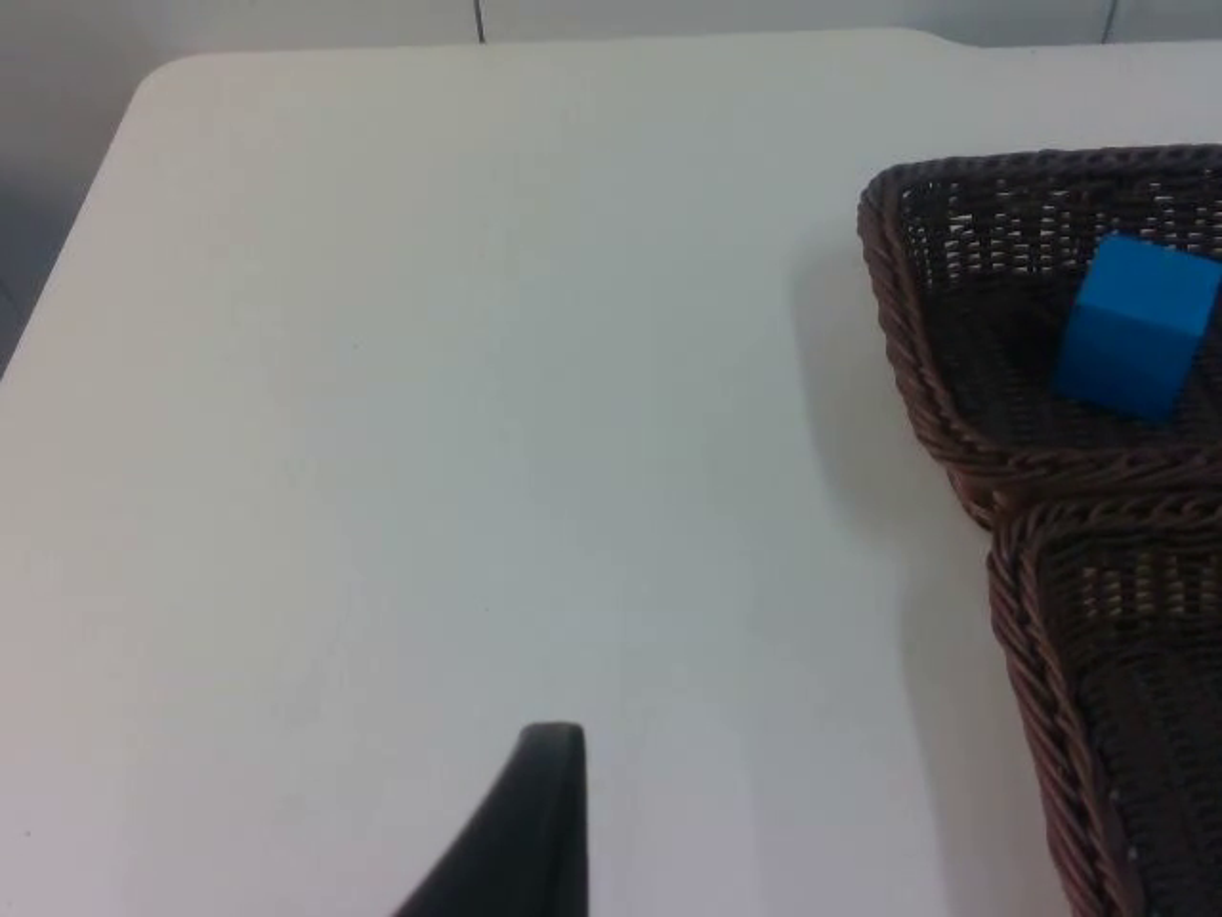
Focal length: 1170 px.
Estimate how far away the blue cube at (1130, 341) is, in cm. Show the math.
True size ≈ 7.0 cm
Endpoints: (1108, 409), (1163, 244)
Size in pixels = √((1163 − 1108)² + (409 − 244)²) = 174 px
Depth = focal length × true size / size in pixels = 1170 × 7.0 / 174 = 47.1 cm
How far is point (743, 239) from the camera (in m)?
0.612
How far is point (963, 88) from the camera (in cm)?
69.3
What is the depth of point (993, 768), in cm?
41.6
